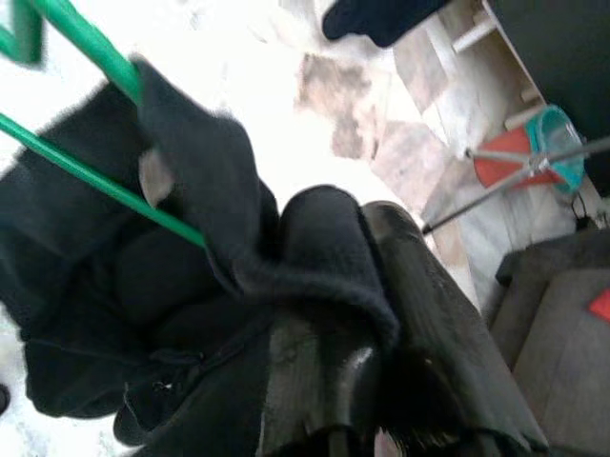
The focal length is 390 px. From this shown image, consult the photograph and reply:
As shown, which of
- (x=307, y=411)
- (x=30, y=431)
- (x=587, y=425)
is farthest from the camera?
(x=587, y=425)

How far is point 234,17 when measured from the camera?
1.01 m

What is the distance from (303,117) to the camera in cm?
106.5

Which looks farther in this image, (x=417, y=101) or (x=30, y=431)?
(x=417, y=101)

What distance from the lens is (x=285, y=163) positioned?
1.01m

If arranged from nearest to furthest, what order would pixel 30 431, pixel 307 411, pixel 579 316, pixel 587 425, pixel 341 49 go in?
pixel 307 411 < pixel 30 431 < pixel 587 425 < pixel 579 316 < pixel 341 49

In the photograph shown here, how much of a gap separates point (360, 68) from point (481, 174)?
0.60 metres

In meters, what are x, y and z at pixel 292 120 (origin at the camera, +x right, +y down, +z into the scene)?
(-0.039, -0.282, 1.043)

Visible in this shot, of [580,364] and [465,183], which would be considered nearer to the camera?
[580,364]

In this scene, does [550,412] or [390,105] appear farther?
[390,105]

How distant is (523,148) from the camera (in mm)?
1249

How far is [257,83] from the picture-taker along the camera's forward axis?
1.01m

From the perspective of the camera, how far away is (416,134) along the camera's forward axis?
1289mm

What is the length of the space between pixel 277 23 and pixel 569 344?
44.30 inches

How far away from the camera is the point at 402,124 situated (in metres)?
1.26

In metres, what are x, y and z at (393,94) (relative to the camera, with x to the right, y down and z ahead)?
(0.283, -0.427, 1.266)

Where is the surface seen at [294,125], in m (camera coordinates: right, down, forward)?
(-0.031, -0.270, 1.046)

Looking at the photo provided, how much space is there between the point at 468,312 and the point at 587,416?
3.426 feet

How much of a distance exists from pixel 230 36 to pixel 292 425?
3.533 feet

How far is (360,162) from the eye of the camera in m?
1.14

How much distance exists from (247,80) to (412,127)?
583 millimetres

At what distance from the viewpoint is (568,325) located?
3.247 ft

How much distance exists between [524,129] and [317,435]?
4.659 feet
